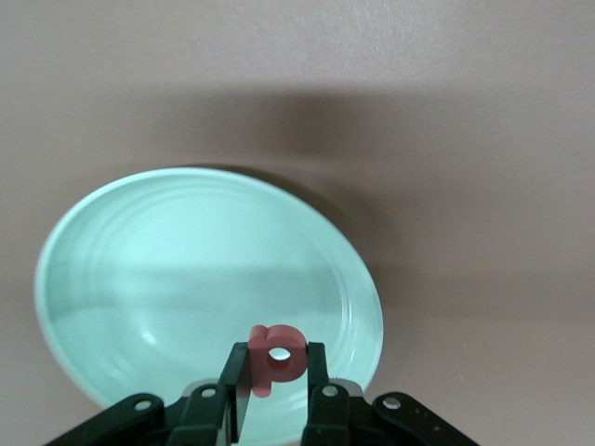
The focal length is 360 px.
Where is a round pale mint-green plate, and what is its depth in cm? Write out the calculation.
Location: (160, 271)
Opposite edges: (35, 297), (366, 269)
Size in pixels = √((366 - 35)² + (297 - 269)²) = 332 px
Actual size ≈ 18.4 cm
Distance from the camera = focal length × actual size / size in pixels = 360 × 18.4 / 332 = 20.0 cm
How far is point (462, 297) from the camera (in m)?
0.219
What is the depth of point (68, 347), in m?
0.221
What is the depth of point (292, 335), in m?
0.148
